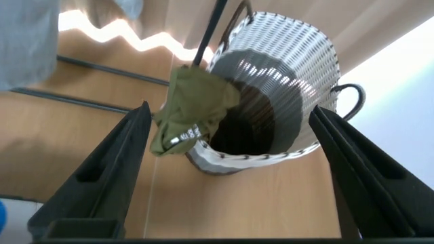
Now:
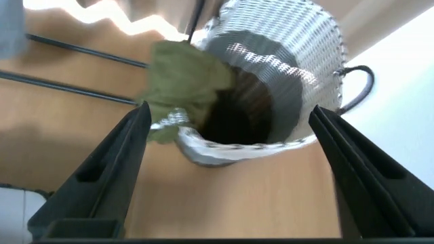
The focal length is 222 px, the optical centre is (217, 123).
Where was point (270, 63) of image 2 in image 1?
[271, 77]
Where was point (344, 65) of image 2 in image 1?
[338, 81]
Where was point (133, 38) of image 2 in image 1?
[144, 55]
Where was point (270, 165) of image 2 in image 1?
[273, 173]
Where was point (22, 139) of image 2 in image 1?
[45, 151]
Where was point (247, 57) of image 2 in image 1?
[250, 73]
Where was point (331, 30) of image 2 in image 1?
[328, 49]
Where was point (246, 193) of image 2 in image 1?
[251, 200]
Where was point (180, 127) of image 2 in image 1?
[197, 141]
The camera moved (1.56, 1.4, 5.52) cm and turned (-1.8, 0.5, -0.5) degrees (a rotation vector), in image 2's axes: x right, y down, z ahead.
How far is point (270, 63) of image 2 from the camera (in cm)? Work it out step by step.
Same point in image 1: (271, 77)
Lens distortion: small
With the camera's turn undone = (271, 77) rotated by (1.8, -0.5, 0.5) degrees = (270, 70)
Disparity in y = 70 - 63 = 7 px, too small to triangulate
Depth ≈ 76.7 cm
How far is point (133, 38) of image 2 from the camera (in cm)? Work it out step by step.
Same point in image 1: (144, 55)
Lens distortion: small
With the camera's turn undone = (144, 55) rotated by (1.8, -0.5, 0.5) degrees = (142, 46)
Disparity in x = 142 - 133 = 9 px, too small to triangulate
Depth ≈ 85.8 cm
